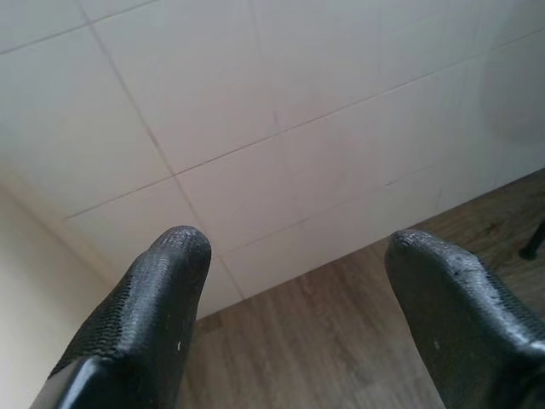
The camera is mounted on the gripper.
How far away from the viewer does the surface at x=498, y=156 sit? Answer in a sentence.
The z-distance from the camera to the surface at x=498, y=156 is 89.1 centimeters.
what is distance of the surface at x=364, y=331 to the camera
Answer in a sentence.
From the lens, the surface at x=364, y=331 is about 80.3 centimeters away.
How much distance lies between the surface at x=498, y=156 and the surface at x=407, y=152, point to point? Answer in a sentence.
distance from the surface at x=498, y=156 to the surface at x=407, y=152 is roughly 30.6 centimeters
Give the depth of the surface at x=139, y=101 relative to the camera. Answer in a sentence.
The distance between the camera and the surface at x=139, y=101 comes out to 48.1 centimeters.
